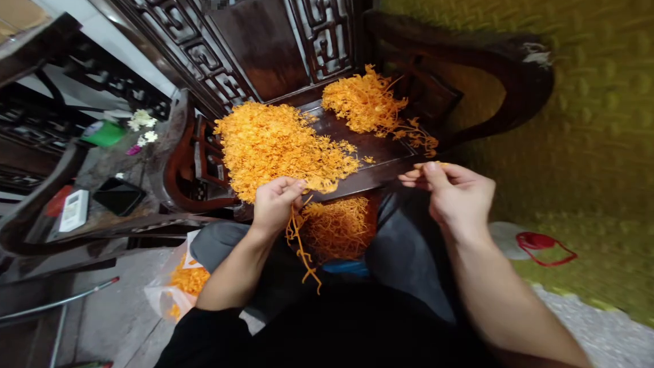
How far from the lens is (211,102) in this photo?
20.39 inches

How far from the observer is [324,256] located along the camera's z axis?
621 millimetres

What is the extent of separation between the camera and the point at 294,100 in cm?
62.5

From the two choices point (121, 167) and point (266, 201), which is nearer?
point (266, 201)

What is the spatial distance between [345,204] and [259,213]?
1.300ft

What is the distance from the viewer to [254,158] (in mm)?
419

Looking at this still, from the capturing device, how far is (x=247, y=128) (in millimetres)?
377

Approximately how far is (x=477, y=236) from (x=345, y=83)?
550 millimetres

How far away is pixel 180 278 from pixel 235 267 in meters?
0.418

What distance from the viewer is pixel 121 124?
478 mm

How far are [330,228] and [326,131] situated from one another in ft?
1.664

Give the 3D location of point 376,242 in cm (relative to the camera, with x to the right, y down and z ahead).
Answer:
(10.6, 17.3, 43.9)

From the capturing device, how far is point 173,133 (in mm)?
378

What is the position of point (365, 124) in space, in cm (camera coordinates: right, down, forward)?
(10.0, -21.7, 51.0)

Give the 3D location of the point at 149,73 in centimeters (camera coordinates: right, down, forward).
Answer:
(-55.4, -45.8, 45.2)

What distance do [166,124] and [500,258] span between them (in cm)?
78.0

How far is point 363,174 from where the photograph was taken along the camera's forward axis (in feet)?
1.666

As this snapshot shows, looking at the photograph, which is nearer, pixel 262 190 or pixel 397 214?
pixel 262 190

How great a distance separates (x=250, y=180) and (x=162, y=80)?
563 mm

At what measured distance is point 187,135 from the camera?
381 millimetres
